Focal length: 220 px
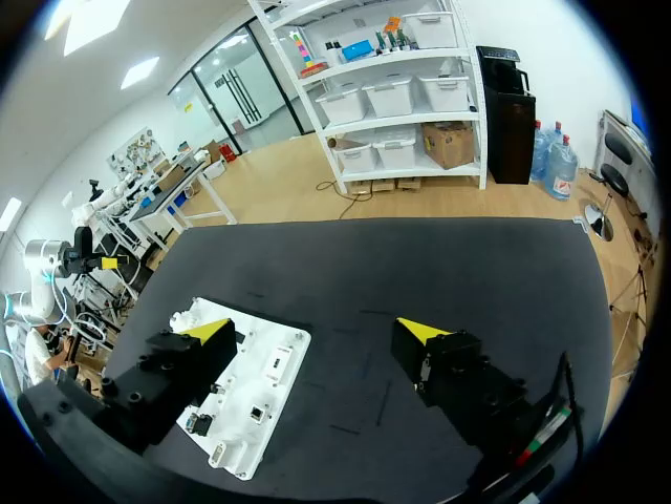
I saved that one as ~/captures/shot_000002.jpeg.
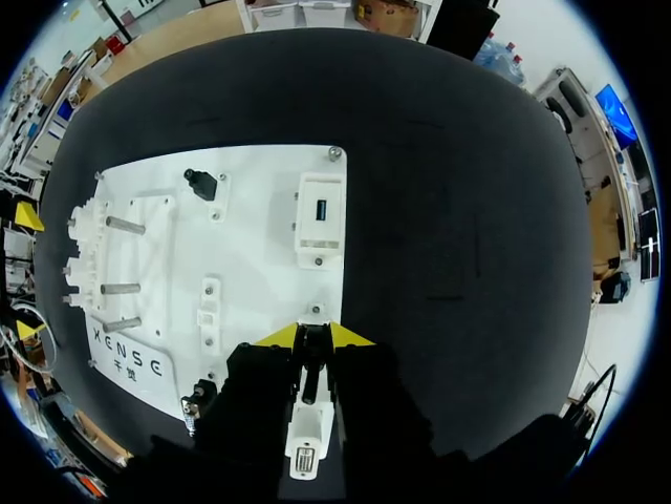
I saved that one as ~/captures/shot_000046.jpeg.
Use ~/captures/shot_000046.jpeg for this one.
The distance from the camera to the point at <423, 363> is 148 millimeters.
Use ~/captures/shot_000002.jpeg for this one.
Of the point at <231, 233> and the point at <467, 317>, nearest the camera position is the point at <467, 317>.
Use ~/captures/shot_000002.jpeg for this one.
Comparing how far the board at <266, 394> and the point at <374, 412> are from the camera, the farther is the board at <266, 394>.
